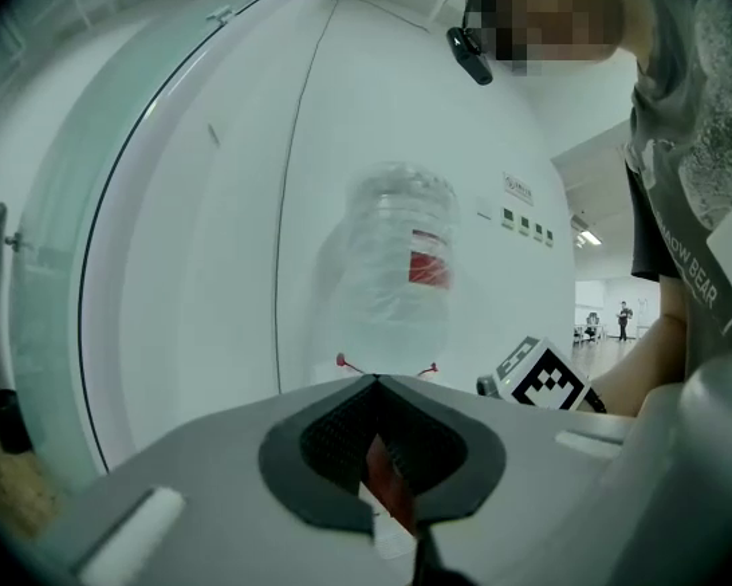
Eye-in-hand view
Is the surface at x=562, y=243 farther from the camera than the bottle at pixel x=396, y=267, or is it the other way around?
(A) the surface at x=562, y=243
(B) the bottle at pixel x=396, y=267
(A) the surface at x=562, y=243
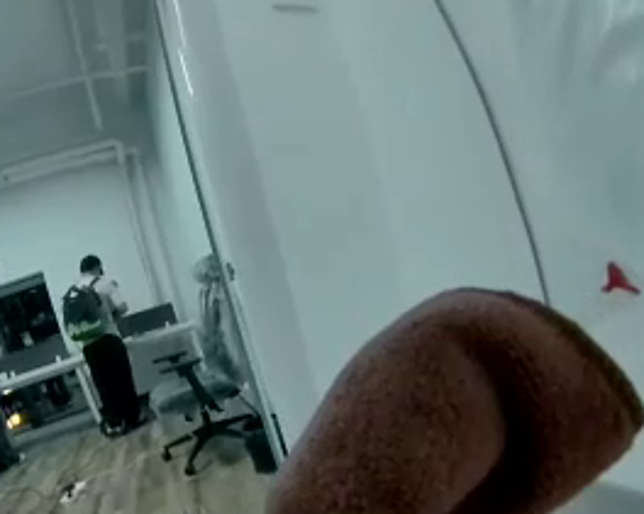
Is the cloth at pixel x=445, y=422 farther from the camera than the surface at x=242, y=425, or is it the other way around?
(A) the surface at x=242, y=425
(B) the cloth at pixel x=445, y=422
(A) the surface at x=242, y=425
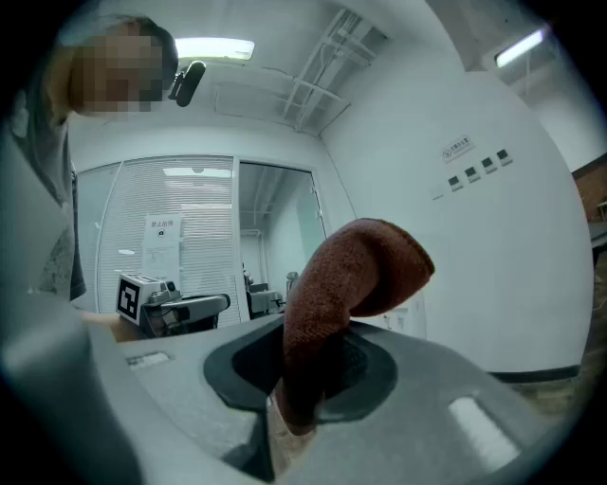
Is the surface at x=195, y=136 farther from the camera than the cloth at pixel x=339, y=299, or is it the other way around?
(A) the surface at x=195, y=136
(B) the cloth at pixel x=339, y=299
(A) the surface at x=195, y=136
